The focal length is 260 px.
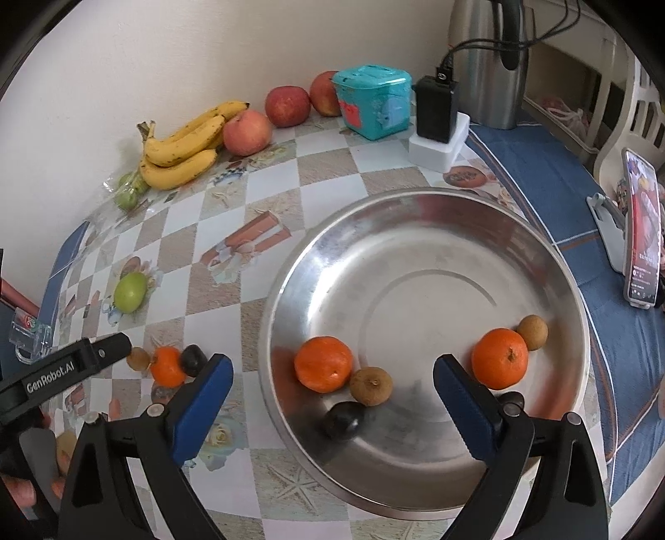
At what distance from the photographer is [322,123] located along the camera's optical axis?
33.1 centimetres

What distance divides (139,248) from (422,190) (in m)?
0.369

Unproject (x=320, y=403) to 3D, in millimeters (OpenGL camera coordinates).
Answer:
(-7, -79, -159)

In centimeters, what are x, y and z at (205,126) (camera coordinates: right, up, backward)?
(-18.7, 23.7, -29.0)

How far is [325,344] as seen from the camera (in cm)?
15.3

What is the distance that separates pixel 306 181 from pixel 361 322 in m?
0.170

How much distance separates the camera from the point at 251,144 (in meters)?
0.300

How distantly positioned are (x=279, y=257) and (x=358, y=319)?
92 mm

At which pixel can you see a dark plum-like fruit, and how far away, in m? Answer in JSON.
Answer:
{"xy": [342, 420], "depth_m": 0.133}

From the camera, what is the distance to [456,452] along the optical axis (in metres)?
0.126

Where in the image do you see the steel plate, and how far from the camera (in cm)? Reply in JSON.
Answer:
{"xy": [437, 233], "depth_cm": 19.7}

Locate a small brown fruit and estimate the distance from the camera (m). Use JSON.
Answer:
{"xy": [371, 385], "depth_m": 0.140}

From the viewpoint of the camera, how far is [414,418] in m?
0.145

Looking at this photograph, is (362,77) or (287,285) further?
(362,77)

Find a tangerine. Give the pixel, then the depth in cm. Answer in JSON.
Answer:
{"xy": [323, 364], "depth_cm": 14.6}

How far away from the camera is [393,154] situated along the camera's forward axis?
0.263m

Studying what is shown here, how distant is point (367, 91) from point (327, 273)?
0.689 feet

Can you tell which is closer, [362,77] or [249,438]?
[249,438]

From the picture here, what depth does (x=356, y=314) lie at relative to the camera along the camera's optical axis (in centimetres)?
18.7

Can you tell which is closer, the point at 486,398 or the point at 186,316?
the point at 486,398

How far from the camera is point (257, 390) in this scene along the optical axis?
0.575ft
